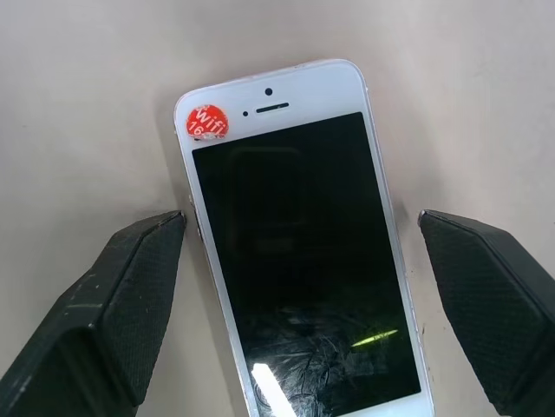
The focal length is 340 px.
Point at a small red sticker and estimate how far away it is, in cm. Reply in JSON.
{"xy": [206, 123], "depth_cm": 9.9}
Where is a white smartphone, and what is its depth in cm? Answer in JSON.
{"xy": [280, 149], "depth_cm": 9.9}
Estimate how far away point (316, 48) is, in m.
0.107
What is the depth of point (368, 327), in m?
0.100
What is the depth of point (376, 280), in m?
0.101
